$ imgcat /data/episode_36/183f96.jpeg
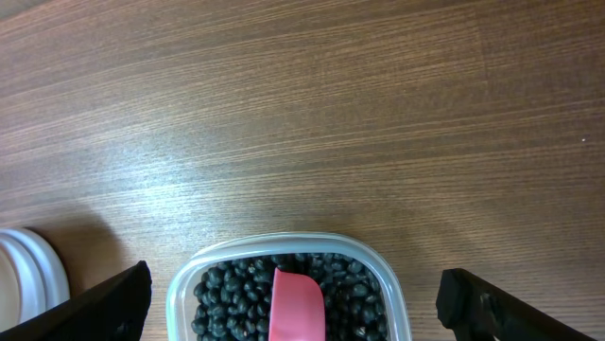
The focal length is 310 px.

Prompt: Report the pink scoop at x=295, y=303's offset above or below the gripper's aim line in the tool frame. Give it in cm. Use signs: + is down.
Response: +8.4

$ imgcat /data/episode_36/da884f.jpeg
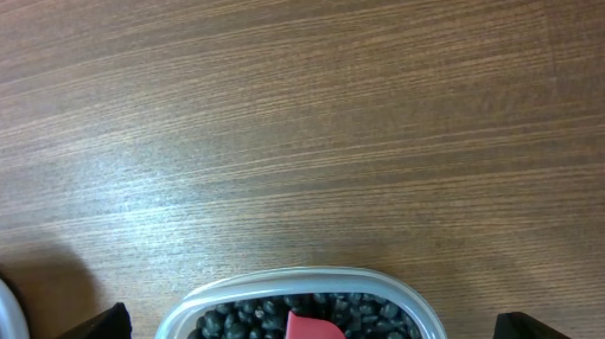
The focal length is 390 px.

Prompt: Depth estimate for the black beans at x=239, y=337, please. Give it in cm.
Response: 21.3

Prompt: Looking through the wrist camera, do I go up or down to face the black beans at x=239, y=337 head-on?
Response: down

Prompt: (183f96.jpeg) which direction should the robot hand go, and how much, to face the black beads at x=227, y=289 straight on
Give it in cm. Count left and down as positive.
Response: [+5.1, +9.4]

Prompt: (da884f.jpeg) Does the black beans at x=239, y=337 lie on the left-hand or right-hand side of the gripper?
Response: left

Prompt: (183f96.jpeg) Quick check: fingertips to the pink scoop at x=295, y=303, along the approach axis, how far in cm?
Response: 6.7

